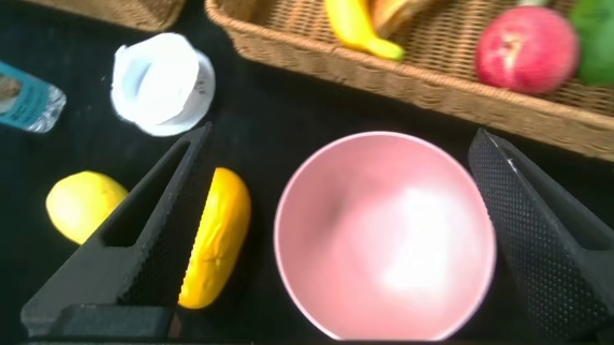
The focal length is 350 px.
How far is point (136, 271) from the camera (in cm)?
7.0
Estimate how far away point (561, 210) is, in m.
0.086
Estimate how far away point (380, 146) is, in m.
0.263
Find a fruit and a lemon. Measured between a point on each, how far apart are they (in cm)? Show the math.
Fruit: pixel (526, 61), depth ≈ 24.7 cm
Lemon: pixel (85, 196), depth ≈ 30.7 cm
Gap in the image plane ≈ 37.0 cm
Depth gap = 30.7 - 24.7 = 6.0 cm
Straight-line distance = √(gap in the image plane² + depth gap²) = √(37.0² + 6.0²) = 37.5 cm
